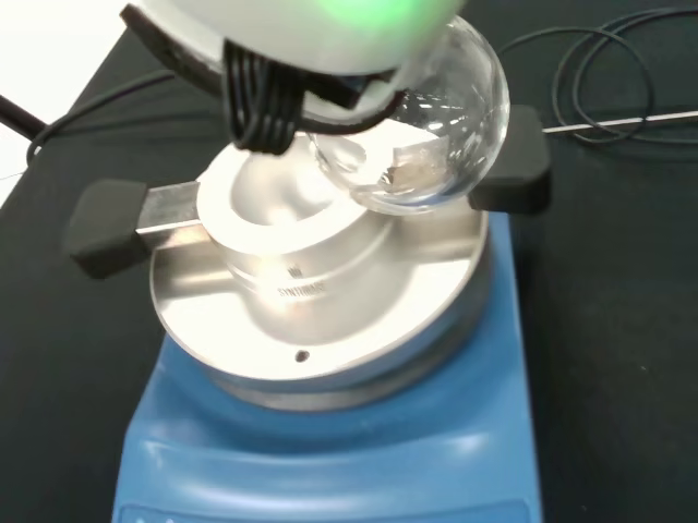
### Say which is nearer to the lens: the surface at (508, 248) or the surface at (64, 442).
surface at (508, 248)

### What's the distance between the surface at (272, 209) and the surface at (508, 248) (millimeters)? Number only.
105

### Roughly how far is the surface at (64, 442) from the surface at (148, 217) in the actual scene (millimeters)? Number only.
144

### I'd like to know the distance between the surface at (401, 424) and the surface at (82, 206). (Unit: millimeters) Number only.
159

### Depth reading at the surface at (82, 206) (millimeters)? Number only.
281

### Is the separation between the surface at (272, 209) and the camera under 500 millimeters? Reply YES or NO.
YES

